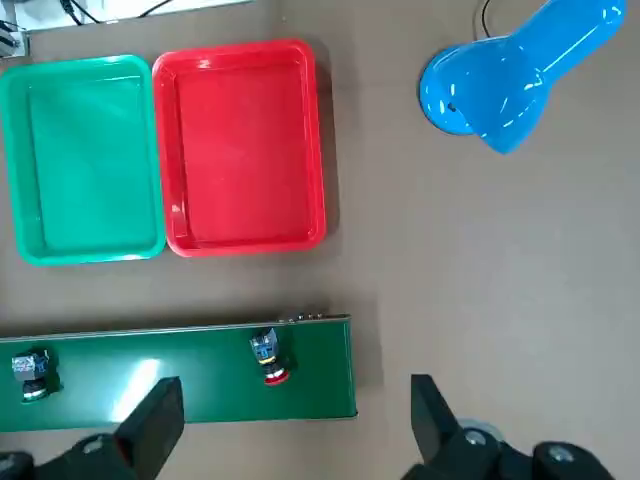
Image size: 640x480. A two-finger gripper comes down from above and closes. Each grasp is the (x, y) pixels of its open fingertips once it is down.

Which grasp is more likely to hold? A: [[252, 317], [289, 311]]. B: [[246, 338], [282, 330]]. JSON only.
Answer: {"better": "B", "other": "misses"}

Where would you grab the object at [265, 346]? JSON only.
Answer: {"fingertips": [[254, 366], [292, 354]]}

